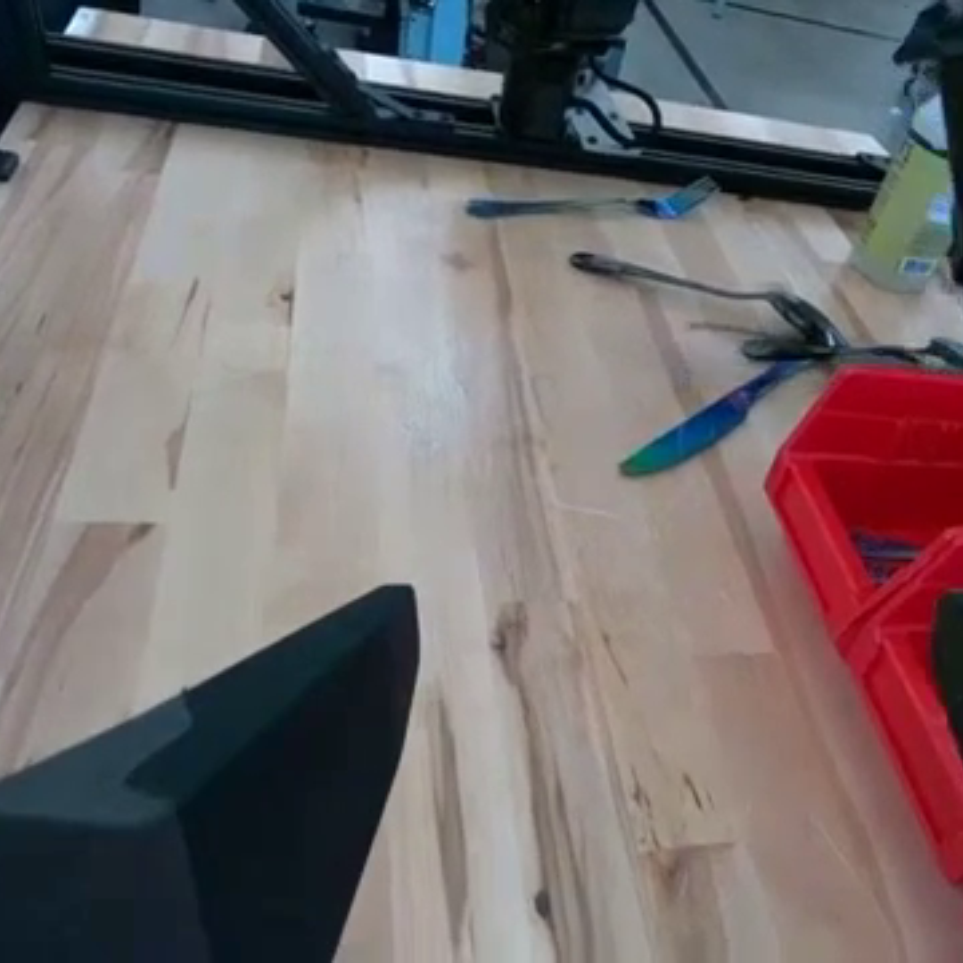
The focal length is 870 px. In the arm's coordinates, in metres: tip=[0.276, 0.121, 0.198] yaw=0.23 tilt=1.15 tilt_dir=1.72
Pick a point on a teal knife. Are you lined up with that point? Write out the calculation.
Teal knife: pixel (704, 423)
Spot straight below the gripper: below the picture
Gap right in the picture ≈ 0.093 m
Gap up in the picture ≈ 0.310 m
Picture right, in the arm's axes = (cos(yaw), sin(yaw)) = (cos(0.23), sin(0.23)) = (0.974, 0.228)
Picture up, in the arm's axes = (-sin(yaw), cos(yaw)) = (-0.228, 0.974)
Move = gap right × picture right + gap up × picture up = 0.093 × (0.974, 0.228) + 0.310 × (-0.228, 0.974) = (0.020, 0.323) m
New position = tip + move = (0.276, 0.121) + (0.020, 0.323) = (0.296, 0.444) m
Length of the move = √(0.020² + 0.323²) = 0.324 m
Lined up (within 0.02 m)? 0.324 ≥ 0.02, so no
